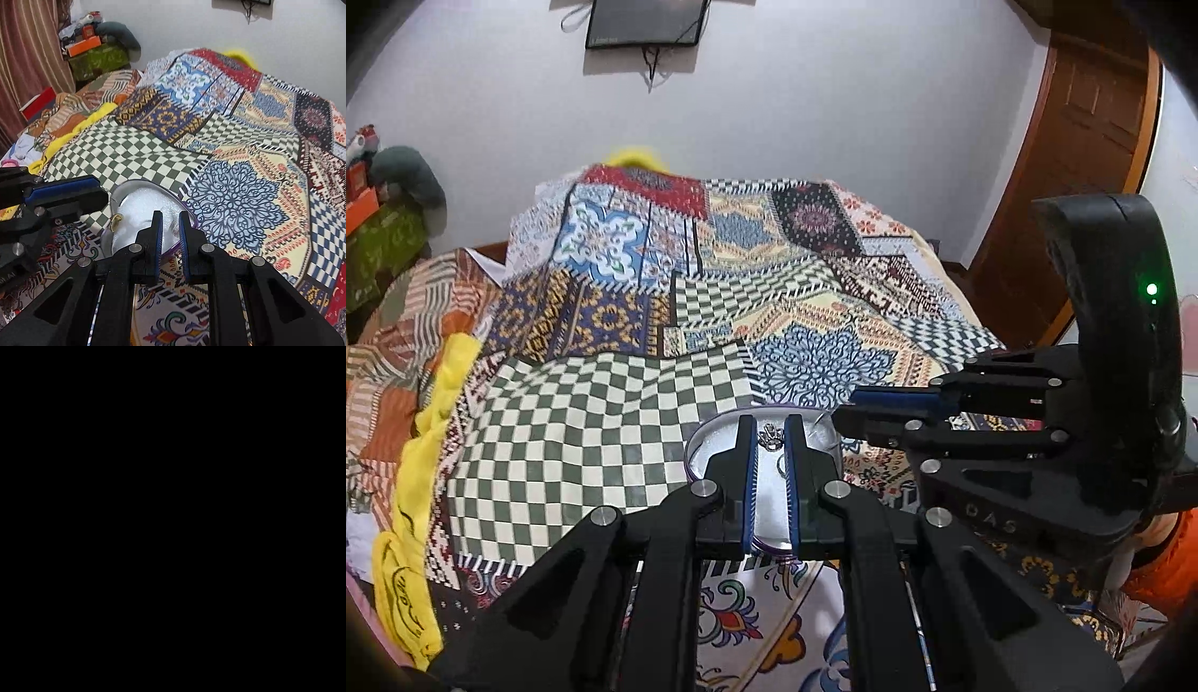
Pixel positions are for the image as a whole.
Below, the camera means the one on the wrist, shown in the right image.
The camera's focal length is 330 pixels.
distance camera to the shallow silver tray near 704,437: 200 mm
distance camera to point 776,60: 901 mm
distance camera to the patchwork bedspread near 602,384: 239 mm
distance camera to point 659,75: 830 mm
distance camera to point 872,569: 52 mm
